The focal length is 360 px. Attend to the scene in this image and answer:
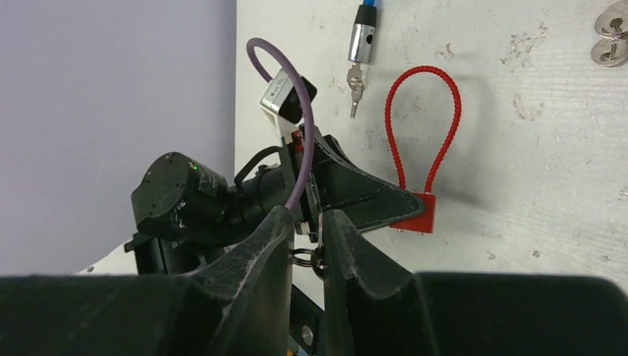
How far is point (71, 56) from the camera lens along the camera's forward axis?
2.005ft

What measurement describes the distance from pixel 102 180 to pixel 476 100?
66.6 centimetres

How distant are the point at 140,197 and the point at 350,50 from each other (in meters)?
0.268

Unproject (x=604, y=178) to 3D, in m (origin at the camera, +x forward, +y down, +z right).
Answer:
(0.231, 0.000, 0.192)

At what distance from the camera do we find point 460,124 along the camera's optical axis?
317 mm

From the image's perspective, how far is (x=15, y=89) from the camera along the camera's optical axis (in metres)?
0.580

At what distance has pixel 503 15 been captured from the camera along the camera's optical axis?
0.906 feet

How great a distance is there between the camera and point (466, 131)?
12.29 inches

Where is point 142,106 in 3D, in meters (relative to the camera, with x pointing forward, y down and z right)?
(0.690, -0.140, -0.335)

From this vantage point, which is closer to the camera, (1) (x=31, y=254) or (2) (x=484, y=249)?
(2) (x=484, y=249)

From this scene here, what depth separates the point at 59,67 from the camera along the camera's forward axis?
0.606 metres

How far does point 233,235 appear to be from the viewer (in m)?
0.324

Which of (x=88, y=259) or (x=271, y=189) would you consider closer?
(x=271, y=189)

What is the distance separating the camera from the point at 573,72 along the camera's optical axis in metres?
0.241

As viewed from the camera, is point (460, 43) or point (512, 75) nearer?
point (512, 75)

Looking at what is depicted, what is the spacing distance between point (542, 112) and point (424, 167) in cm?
11.8

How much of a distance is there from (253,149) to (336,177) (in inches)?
16.53

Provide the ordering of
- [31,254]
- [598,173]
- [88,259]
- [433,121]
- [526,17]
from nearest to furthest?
[598,173] → [526,17] → [433,121] → [31,254] → [88,259]

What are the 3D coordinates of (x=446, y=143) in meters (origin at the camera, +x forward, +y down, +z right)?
(0.313, -0.031, 0.117)

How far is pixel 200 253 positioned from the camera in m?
0.326

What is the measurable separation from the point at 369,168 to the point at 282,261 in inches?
13.45

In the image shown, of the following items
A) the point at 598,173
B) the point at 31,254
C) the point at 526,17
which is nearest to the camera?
the point at 598,173

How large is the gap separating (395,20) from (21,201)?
676 mm
